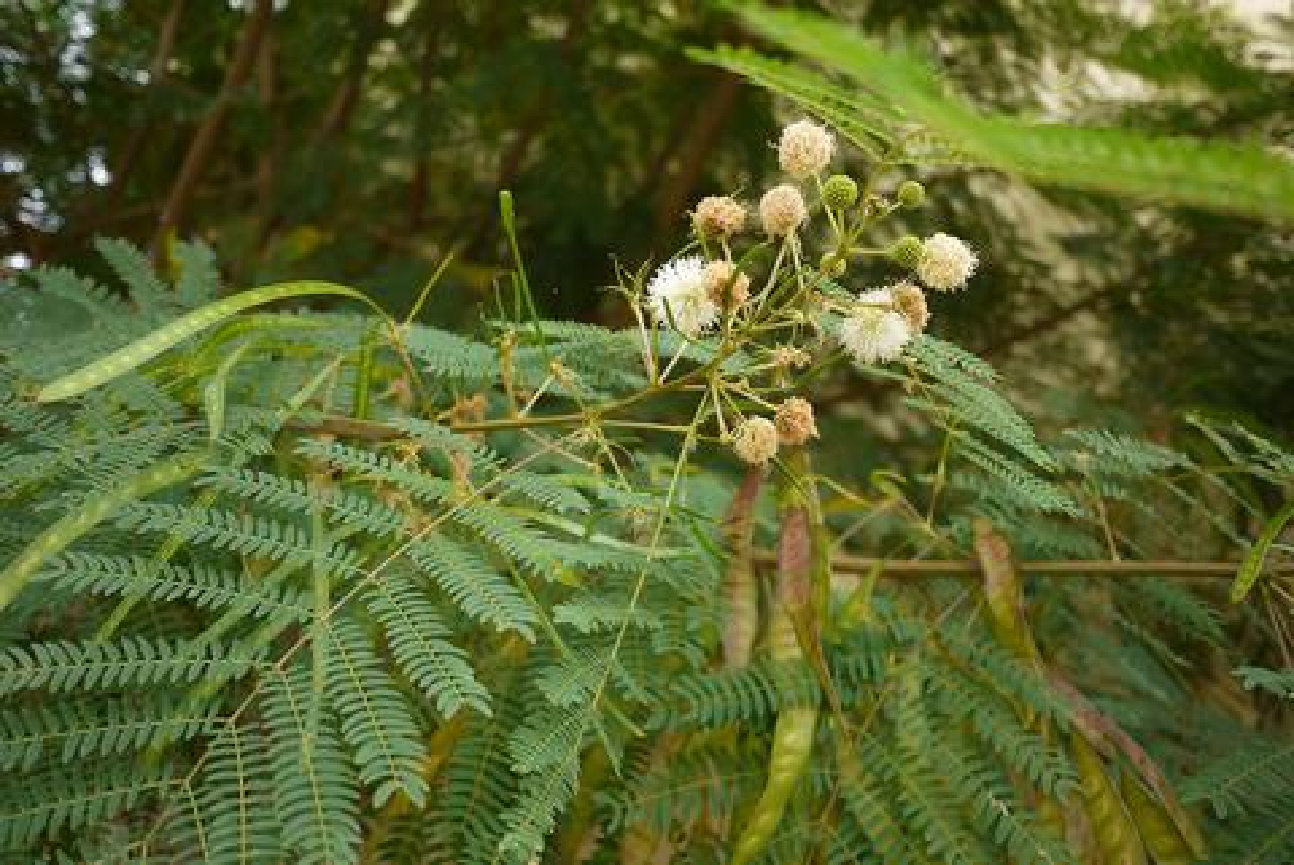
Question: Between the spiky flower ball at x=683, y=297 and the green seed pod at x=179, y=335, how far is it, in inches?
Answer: Approx. 7.0 inches.

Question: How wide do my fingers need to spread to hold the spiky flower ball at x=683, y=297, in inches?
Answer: Approx. 1.1 inches.

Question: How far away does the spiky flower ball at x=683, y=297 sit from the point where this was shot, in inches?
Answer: Approx. 27.1 inches.

